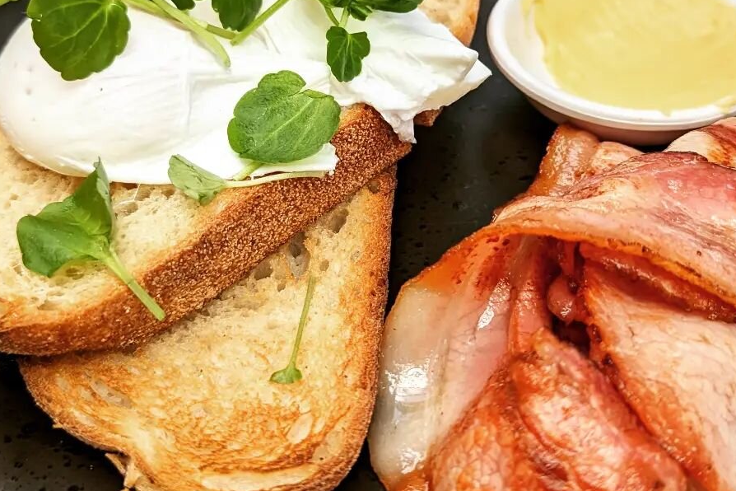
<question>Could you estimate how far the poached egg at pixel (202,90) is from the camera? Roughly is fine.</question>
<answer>Approximately 32 cm.</answer>
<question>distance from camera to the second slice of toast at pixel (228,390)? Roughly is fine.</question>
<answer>Approximately 32 cm.</answer>
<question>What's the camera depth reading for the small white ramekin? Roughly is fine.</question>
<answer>Approximately 35 cm.</answer>
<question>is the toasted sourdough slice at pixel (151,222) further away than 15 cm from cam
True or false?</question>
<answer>True.</answer>
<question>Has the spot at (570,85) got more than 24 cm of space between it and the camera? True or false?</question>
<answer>True.</answer>
